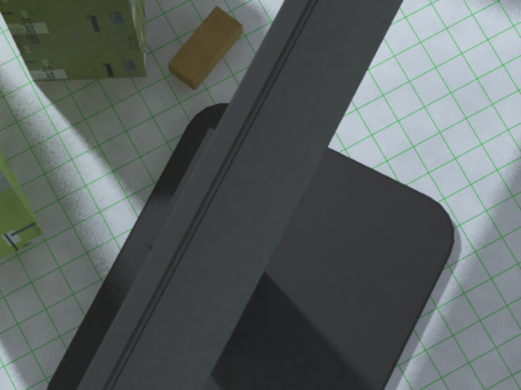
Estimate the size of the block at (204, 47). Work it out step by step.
True span: about 4.8 cm
Edges: (179, 79), (231, 16)
Span in the image = sqrt((231 - 179)^2 + (79 - 16)^2) = 82 px
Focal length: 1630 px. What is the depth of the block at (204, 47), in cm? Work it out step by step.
Depth = focal length * true span / span in the image = 1630 * 4.8 / 82 = 95.4 cm
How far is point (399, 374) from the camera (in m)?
0.928
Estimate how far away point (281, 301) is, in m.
0.927
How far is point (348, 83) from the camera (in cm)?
75.9
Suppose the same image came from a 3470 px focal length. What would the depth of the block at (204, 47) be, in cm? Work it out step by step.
Depth = focal length * true span / span in the image = 3470 * 4.8 / 82 = 203.1 cm
